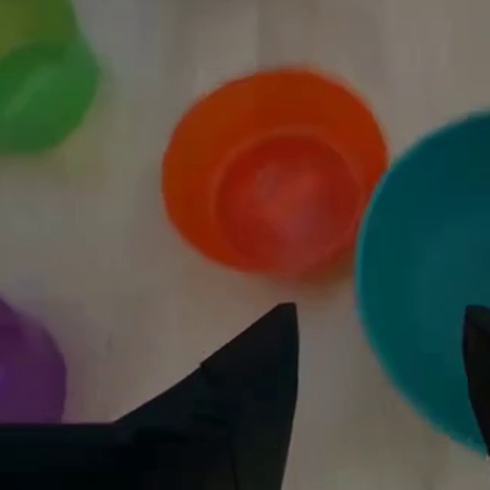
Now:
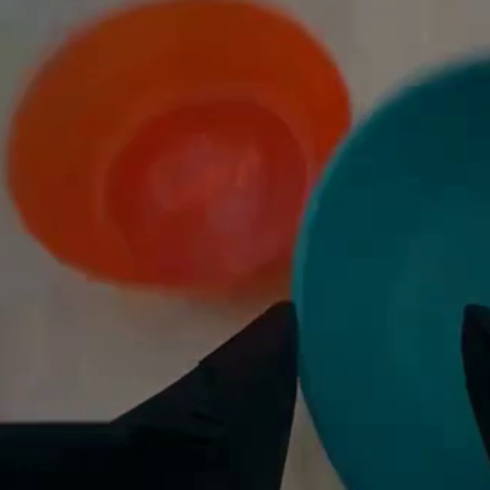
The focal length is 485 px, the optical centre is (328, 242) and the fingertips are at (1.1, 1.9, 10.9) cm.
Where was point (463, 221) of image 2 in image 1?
[469, 228]
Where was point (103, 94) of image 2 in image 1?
[212, 139]
